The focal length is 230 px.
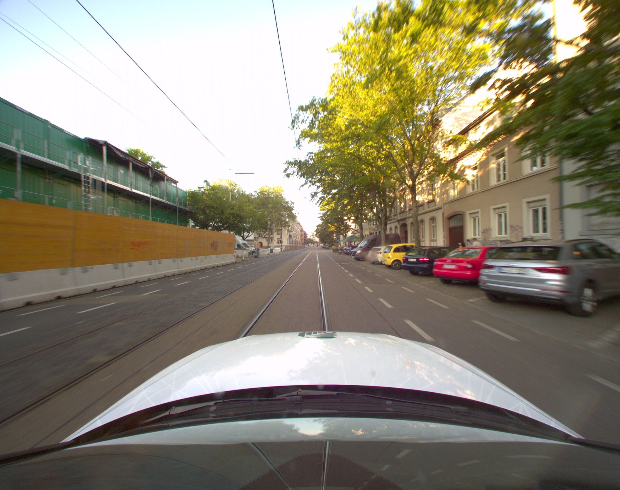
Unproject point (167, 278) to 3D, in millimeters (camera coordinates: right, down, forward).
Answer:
(-8263, 1925, 13046)

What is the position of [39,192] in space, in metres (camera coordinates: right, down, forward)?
(-15.00, -2.72, 12.64)

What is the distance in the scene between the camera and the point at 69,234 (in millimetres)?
8060

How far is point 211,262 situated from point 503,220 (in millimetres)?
20327

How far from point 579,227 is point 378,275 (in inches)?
322

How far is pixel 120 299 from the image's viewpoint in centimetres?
734

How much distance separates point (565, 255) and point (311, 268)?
12.2 m

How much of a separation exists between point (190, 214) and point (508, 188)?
108 feet

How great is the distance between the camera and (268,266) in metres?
18.1

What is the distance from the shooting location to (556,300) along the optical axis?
15.3 feet

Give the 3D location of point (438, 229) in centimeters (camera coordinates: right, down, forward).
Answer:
(1079, -124, 2014)

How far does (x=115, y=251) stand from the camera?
32.5 feet

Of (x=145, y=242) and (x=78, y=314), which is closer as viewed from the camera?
(x=78, y=314)

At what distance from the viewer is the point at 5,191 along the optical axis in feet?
36.6

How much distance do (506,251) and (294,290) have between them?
6.07 m

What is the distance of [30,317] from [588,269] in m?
12.7

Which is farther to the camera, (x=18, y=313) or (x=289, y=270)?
(x=289, y=270)

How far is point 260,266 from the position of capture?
18202mm

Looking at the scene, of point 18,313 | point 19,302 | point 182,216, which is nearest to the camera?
point 18,313

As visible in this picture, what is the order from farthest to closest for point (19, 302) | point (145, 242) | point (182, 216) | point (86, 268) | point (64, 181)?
point (182, 216)
point (64, 181)
point (145, 242)
point (86, 268)
point (19, 302)

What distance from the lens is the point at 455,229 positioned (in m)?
18.0

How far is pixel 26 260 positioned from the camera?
6895mm

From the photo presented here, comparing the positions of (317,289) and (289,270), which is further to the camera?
(289,270)
